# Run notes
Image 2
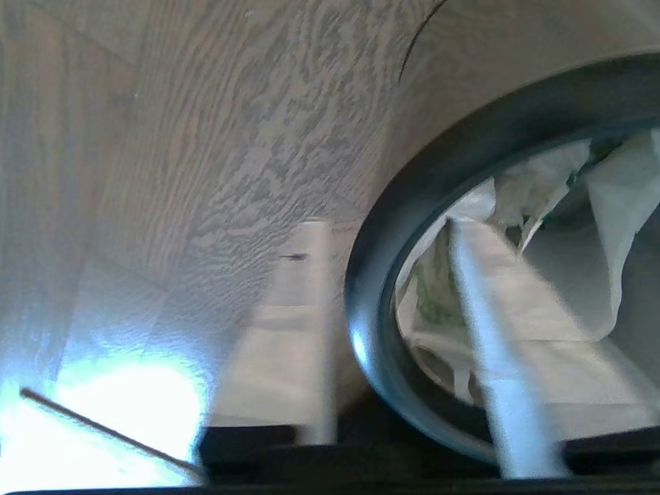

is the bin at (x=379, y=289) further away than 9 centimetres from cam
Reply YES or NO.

YES.

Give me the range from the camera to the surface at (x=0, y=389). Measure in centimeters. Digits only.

96.9

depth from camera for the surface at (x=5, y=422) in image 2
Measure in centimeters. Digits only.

104.2

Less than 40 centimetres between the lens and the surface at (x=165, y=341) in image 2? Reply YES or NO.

NO.

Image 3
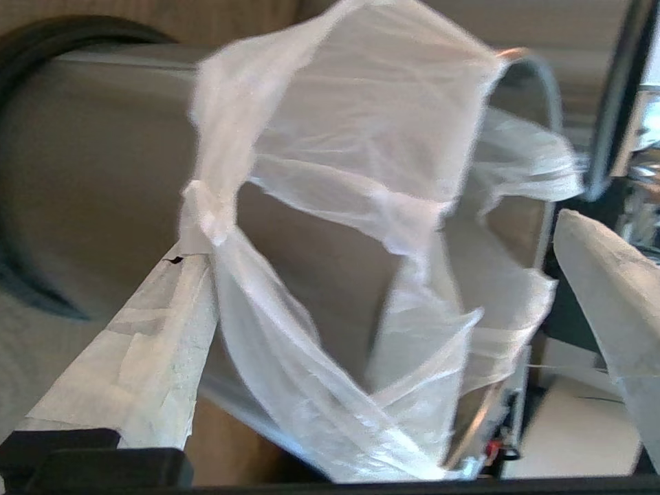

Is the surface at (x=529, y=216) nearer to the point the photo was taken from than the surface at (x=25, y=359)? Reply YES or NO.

YES.

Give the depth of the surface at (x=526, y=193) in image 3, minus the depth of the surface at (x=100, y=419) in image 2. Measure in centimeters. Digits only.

-69.9

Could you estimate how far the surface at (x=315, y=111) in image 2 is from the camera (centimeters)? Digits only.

49.6

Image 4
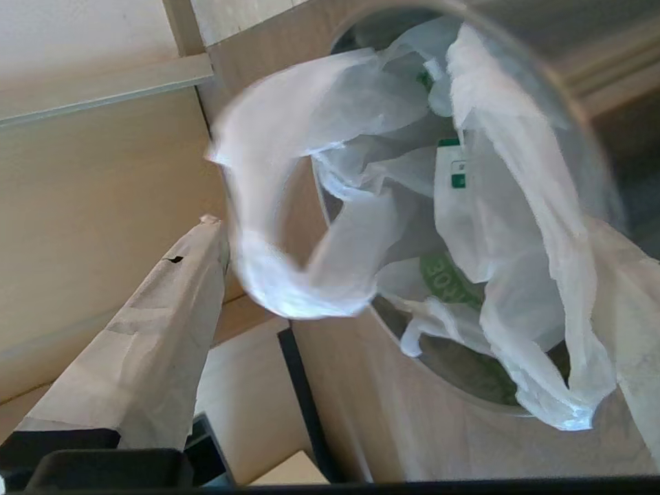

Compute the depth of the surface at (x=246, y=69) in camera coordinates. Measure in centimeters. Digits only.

112.5

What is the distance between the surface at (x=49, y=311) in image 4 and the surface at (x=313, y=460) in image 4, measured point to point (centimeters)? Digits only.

115.5

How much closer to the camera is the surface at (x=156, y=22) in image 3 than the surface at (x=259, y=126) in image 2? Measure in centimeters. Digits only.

14.5

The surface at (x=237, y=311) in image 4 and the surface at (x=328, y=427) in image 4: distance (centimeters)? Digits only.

57.9

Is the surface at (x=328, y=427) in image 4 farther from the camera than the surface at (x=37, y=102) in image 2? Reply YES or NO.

YES.

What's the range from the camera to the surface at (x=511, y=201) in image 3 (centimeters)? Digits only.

26.8

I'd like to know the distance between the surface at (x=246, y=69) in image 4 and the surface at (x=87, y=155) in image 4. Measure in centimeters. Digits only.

56.8

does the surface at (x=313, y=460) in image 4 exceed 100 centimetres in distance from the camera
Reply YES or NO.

YES.

